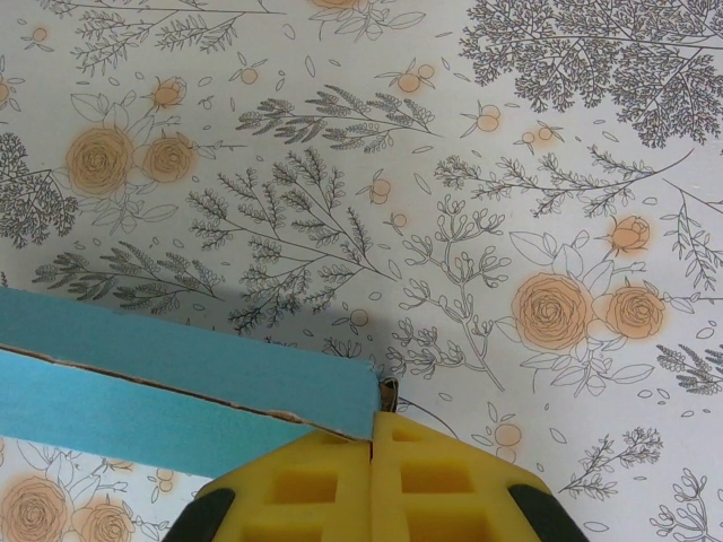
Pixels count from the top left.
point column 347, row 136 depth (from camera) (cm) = 24
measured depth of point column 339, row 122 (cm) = 24
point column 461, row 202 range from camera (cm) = 23
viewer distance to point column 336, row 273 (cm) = 23
